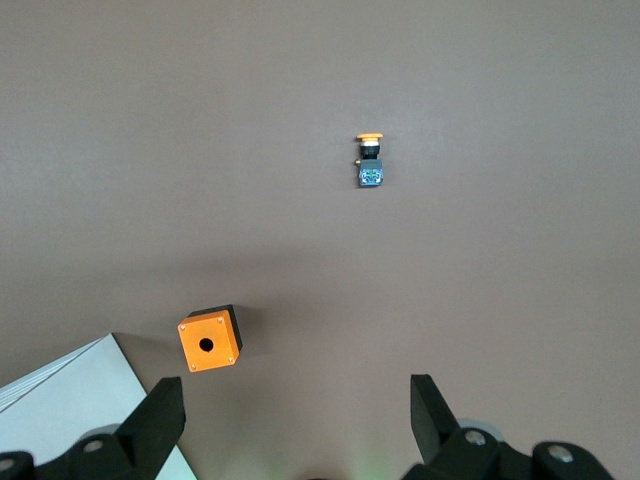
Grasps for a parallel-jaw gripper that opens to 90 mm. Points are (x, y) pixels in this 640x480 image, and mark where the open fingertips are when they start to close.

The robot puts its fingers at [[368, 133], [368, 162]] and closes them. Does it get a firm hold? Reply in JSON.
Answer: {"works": false, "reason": "finger_hits_object"}

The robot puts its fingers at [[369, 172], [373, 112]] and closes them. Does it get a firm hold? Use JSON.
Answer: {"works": false, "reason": "finger_hits_object"}

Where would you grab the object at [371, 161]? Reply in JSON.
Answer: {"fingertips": [[350, 160], [385, 160]]}

